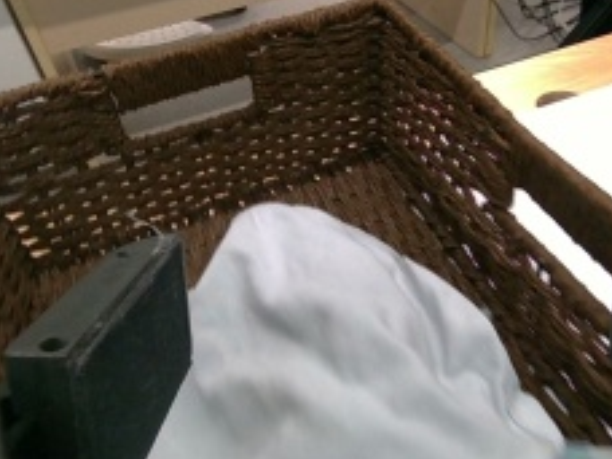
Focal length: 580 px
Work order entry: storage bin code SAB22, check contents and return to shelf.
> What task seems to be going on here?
The gripper seems to be picking up or putting down a pale cloth in a woven basket.
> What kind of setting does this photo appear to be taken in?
Indoors, in a room with light wooden furniture
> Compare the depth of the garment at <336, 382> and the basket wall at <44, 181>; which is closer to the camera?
garment
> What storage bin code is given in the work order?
SAB22
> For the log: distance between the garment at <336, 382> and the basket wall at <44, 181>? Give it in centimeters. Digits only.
23.2
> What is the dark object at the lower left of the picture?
It is a dark, blocky gripper finger with a small round hole in its top.
